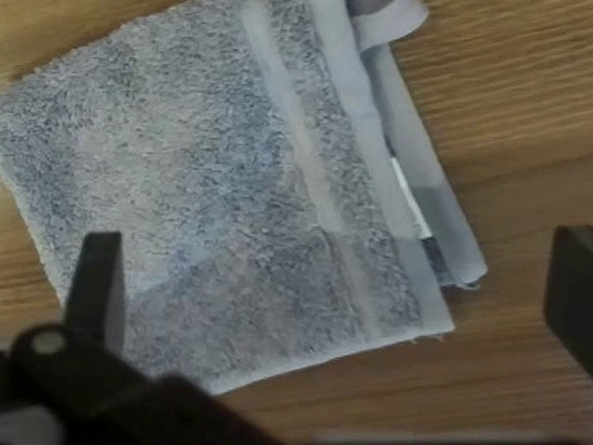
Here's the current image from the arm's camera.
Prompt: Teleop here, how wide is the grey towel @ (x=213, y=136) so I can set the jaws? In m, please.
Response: around 0.18 metres

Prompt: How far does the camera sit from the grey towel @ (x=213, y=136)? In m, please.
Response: around 0.32 metres

